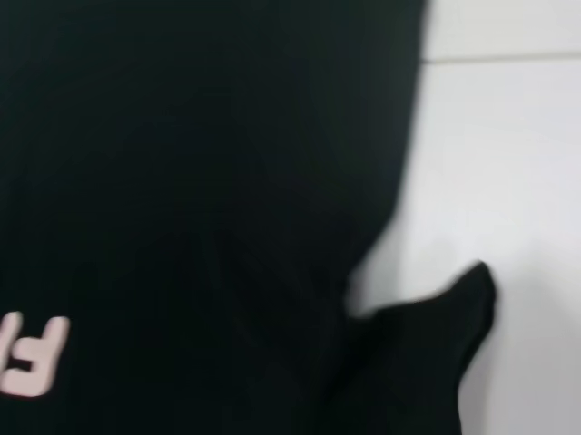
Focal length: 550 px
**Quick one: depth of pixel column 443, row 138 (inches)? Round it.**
12 inches

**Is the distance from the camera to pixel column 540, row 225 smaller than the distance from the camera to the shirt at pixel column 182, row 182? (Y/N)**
Y

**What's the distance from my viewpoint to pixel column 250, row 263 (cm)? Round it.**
31 centimetres

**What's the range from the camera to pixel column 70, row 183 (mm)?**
383 millimetres

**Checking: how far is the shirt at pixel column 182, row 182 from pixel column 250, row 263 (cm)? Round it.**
8 centimetres

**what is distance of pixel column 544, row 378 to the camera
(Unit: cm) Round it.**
24 centimetres

